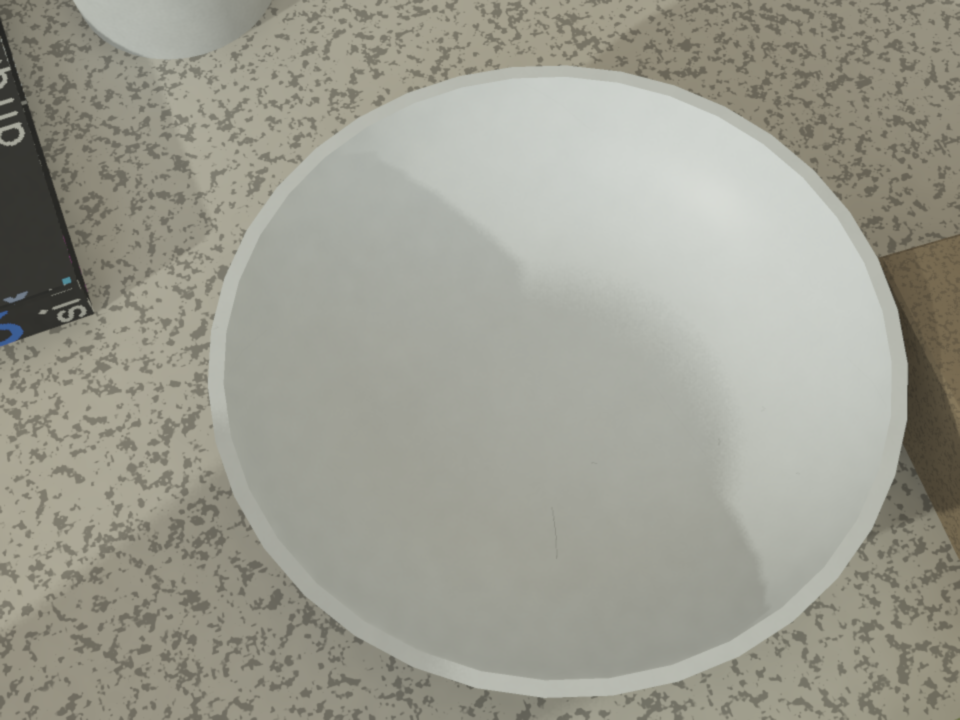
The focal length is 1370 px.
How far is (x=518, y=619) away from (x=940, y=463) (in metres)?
0.091

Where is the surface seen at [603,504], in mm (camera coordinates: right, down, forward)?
(25, 30, 283)

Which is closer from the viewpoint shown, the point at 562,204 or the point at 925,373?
the point at 925,373

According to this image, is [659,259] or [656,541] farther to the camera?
[659,259]

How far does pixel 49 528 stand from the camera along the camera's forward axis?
0.938ft

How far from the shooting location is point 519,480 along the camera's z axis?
0.938 feet

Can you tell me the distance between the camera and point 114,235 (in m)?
0.316

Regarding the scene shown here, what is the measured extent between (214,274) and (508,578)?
0.323 feet

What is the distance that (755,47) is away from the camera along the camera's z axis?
1.111 ft

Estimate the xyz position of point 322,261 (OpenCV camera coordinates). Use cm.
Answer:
(-3.4, -2.1, 29.2)

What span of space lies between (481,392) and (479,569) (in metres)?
0.040

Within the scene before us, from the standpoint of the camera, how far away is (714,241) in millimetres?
300

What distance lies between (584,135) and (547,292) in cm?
3.5

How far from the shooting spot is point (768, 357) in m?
0.291

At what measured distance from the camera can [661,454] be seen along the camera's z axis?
0.945ft

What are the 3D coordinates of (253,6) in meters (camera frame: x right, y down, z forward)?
(-0.056, -0.087, 0.336)

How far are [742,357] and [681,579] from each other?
2.06 inches

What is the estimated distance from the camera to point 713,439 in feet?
0.950

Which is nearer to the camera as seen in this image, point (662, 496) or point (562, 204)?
point (662, 496)

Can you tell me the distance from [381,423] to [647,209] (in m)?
0.076

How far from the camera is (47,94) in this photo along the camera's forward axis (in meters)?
0.334
